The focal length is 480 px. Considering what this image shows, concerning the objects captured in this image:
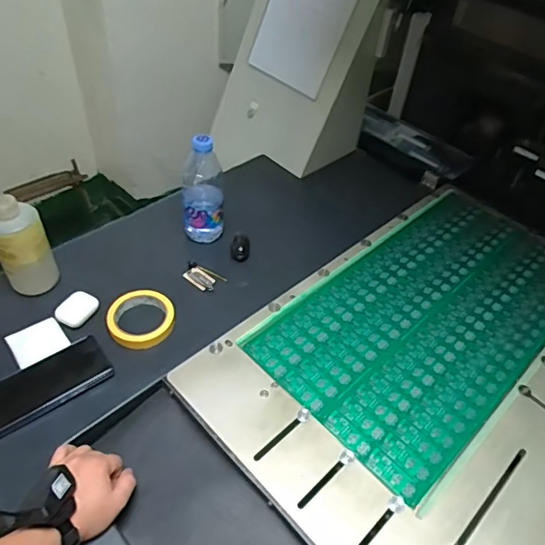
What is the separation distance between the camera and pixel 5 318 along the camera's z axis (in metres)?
0.73

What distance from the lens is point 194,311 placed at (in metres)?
0.77

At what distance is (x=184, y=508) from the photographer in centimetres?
59.3

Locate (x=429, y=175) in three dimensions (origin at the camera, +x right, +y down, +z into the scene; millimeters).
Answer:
(350, -216, 1062)

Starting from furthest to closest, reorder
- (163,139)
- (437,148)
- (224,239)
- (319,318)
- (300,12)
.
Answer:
(163,139), (437,148), (300,12), (224,239), (319,318)

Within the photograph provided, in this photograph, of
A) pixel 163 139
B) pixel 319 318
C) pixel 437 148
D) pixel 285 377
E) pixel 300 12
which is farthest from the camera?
pixel 163 139

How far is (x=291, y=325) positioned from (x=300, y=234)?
224 millimetres

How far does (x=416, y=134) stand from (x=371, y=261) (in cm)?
53.0

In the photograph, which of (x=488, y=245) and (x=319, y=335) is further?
(x=488, y=245)

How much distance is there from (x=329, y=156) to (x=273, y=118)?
0.15m

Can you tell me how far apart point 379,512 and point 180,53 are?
1473mm

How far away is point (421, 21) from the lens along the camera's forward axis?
123.6 cm

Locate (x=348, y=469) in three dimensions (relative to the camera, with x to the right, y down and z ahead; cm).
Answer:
(9.7, 25.0, 60.1)

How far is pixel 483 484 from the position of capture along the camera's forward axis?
59.7 cm

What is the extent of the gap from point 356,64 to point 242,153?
336mm

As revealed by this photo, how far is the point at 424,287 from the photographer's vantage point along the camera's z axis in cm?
83.0

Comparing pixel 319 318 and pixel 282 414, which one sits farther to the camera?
pixel 319 318

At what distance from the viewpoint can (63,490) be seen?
50.1 cm

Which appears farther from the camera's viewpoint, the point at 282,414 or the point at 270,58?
the point at 270,58

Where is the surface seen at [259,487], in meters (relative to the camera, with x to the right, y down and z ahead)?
(-0.016, 0.265, 0.584)

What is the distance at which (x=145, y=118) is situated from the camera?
165.0 cm

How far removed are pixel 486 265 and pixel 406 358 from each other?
0.29m

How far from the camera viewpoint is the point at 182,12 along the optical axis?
1471 mm
